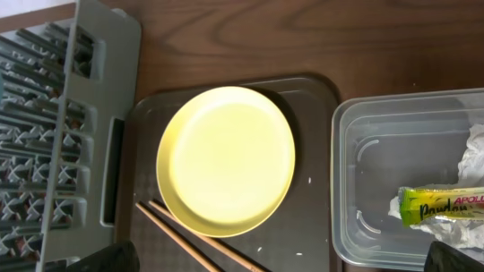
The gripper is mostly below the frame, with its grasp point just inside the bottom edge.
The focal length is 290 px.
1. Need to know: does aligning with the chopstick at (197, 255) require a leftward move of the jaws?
Yes.
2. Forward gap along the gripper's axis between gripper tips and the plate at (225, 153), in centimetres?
It's 27.3 cm.
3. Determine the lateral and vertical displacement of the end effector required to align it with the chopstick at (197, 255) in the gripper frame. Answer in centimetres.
Go 10.2 cm left and 18.9 cm down.
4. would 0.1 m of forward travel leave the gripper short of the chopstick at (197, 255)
Yes.
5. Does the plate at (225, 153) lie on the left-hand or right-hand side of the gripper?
I'm going with left.
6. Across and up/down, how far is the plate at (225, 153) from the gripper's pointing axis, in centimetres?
Move the gripper 6.9 cm left and 7.7 cm down.
